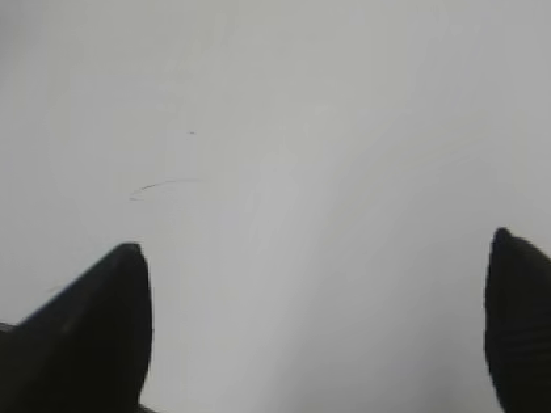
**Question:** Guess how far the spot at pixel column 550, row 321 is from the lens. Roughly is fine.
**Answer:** 9cm

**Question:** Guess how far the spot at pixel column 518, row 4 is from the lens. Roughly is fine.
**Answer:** 47cm

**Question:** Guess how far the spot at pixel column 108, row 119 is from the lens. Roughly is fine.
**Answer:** 42cm

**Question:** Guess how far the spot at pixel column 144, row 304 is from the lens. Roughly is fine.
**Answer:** 12cm

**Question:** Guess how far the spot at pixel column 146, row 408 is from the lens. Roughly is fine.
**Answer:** 33cm

